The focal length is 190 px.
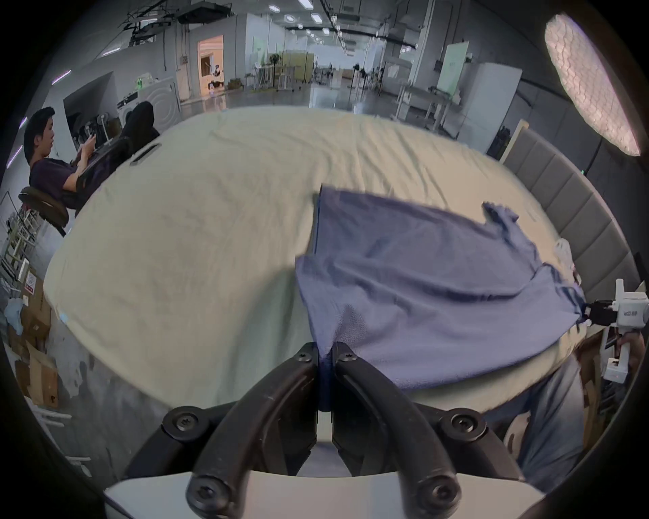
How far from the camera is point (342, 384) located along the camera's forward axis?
0.075 metres

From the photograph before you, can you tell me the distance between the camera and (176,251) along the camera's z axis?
23.0 centimetres

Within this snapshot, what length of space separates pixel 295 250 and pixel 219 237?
4.58 inches

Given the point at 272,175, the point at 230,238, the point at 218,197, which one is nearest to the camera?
the point at 230,238

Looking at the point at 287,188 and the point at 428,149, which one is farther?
the point at 428,149

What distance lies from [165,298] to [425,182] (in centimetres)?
55.6

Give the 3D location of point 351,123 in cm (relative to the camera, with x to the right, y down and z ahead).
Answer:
(10.4, -52.9, 62.2)

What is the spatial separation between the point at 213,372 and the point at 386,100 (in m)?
6.198

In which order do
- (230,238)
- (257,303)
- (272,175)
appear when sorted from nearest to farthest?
(257,303) → (230,238) → (272,175)

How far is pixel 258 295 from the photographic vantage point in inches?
8.35

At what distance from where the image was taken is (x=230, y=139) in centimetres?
46.1

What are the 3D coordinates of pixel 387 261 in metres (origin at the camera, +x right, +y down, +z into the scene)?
(0.081, 0.001, 0.241)

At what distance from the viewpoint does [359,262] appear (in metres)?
0.230

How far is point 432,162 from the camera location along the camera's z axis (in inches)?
19.87

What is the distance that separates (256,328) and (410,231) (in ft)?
0.840

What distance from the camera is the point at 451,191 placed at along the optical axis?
16.14 inches

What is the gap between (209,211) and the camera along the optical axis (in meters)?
0.280

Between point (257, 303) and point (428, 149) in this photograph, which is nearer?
point (257, 303)

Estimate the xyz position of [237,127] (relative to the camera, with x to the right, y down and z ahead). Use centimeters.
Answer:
(-30.5, -46.6, 52.9)

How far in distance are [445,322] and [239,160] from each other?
499mm

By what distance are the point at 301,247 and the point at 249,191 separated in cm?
16.1

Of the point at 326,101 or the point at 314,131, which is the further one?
the point at 326,101

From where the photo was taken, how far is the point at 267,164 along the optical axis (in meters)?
0.375
